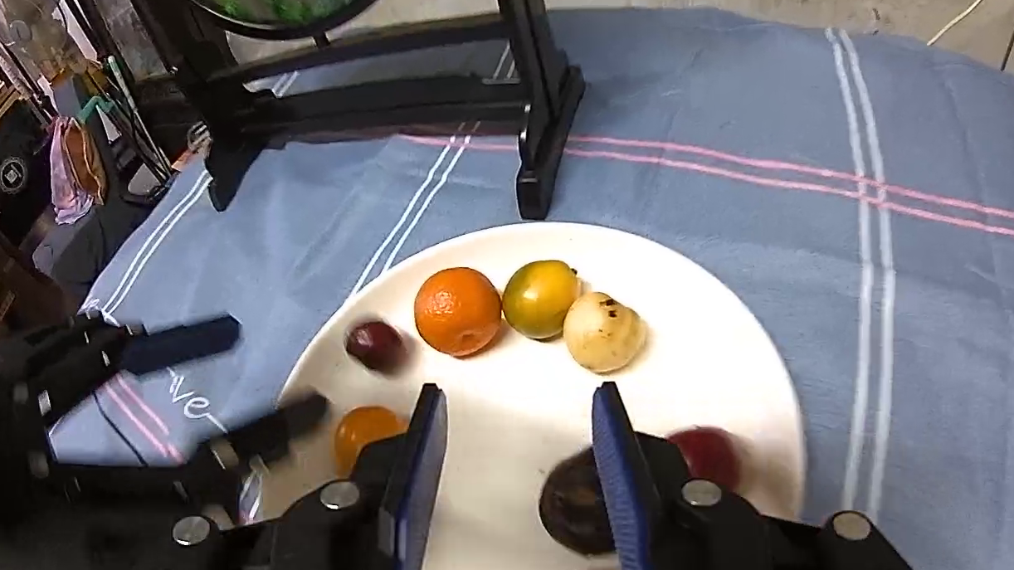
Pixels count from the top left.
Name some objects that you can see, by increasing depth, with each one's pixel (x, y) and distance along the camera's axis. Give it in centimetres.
1. dark red fruit: [711, 454], 17.7 cm
2. orange fruit: [361, 426], 22.5 cm
3. pale yellow round fruit: [602, 334], 22.9 cm
4. orange fruit: [457, 311], 25.0 cm
5. olive green fruit: [537, 299], 25.1 cm
6. dark red fruit: [378, 347], 26.0 cm

